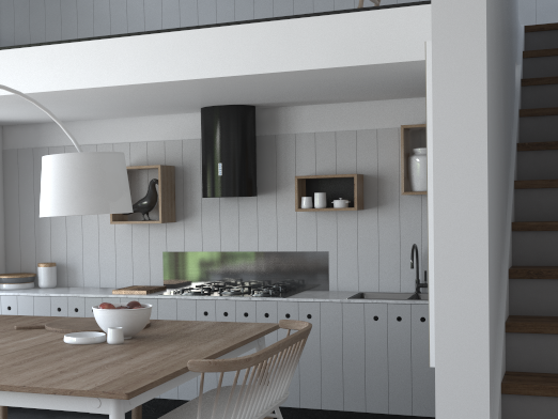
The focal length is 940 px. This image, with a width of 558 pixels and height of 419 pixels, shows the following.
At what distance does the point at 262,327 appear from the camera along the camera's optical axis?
17.0 ft

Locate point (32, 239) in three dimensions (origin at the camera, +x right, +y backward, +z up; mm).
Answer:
(-2106, -7915, -259)

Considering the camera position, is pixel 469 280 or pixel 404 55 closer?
pixel 469 280

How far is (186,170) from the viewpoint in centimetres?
752

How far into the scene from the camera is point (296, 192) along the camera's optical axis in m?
7.03

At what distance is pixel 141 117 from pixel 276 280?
1723 mm

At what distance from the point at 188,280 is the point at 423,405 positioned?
6.91 feet

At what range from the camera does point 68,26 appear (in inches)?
227

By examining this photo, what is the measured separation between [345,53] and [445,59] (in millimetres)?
1928

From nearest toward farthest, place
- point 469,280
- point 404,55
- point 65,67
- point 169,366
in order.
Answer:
point 469,280
point 169,366
point 404,55
point 65,67

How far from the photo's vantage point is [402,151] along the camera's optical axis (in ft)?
22.2

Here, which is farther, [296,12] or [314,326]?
[314,326]

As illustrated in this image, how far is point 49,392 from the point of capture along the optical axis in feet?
11.4

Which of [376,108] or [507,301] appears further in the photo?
[376,108]

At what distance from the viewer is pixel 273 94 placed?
644 centimetres

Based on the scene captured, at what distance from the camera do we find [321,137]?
7.22 m

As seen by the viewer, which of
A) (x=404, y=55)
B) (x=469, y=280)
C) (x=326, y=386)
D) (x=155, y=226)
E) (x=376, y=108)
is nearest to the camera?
(x=469, y=280)

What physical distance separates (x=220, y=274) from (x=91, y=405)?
3.97 metres

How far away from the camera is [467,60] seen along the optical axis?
10.9 ft

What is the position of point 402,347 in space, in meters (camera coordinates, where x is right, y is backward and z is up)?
(0.82, -6.51, -0.93)

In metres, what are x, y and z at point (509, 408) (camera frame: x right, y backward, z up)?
(0.83, -3.59, -0.73)

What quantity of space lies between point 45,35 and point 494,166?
326 cm

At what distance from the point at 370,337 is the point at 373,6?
2383 mm
